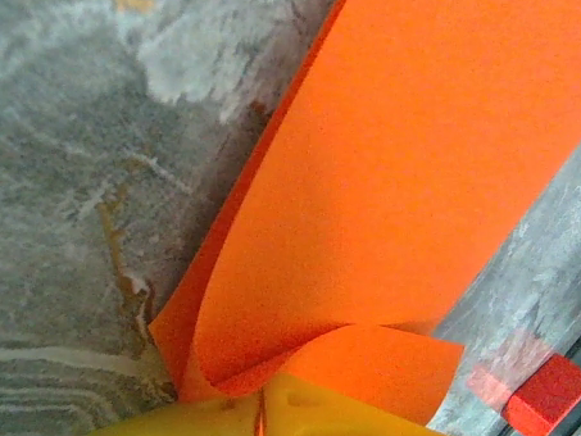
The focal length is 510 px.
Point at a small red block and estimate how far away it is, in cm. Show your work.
Location: (547, 396)
Edge pixels: (516, 430), (576, 364)
Span in the image = √((576 − 516)² + (430 − 364)²) = 89 px
True span ≈ 6.5 cm
Distance from the camera = focal length × true span / span in the image = 510 × 6.5 / 89 = 37.2 cm
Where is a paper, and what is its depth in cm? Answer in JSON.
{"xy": [434, 135], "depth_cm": 8.0}
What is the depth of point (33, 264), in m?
0.048
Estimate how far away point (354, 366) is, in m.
0.113
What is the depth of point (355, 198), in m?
0.076
